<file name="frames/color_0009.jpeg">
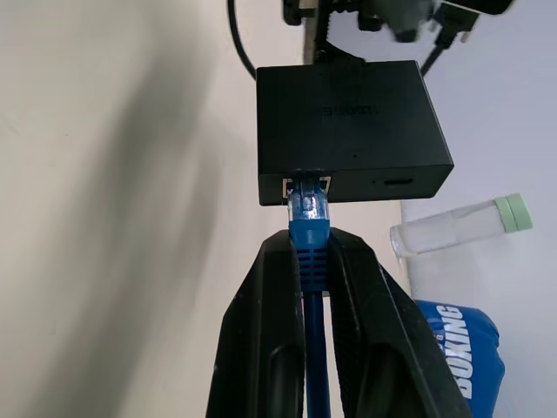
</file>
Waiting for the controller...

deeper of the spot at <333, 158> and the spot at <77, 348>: The spot at <77, 348>
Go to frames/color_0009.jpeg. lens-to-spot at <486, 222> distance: 21.2 inches
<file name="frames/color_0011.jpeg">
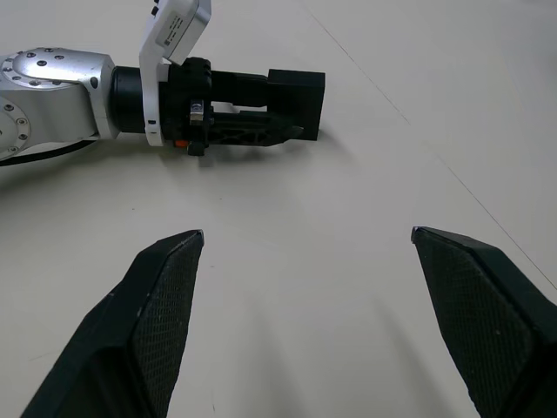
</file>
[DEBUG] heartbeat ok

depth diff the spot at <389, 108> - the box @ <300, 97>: 3.1 inches
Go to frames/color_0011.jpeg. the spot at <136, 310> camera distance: 2.4 inches
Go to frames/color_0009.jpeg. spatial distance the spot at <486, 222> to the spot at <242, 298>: 22.5 inches
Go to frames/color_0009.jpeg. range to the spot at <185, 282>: 7.2 inches
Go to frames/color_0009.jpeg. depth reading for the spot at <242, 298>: 2.8 inches
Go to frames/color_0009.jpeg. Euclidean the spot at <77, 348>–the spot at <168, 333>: 1.7 inches
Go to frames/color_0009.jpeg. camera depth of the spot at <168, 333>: 6.4 inches
